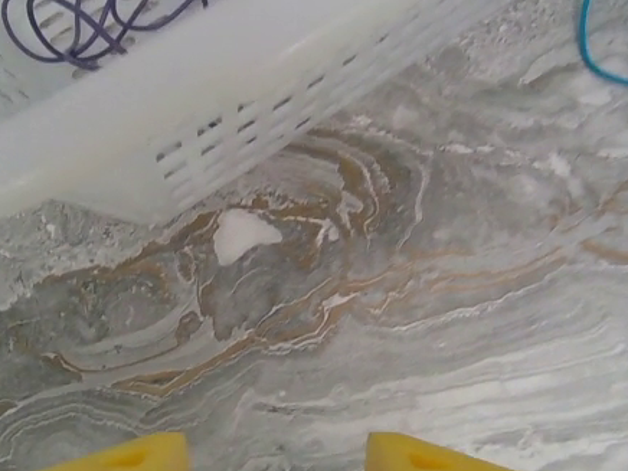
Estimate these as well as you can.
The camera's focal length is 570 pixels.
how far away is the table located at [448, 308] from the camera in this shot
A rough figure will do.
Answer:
Approximately 0.17 m.
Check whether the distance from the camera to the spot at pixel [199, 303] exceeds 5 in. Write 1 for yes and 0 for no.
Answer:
1
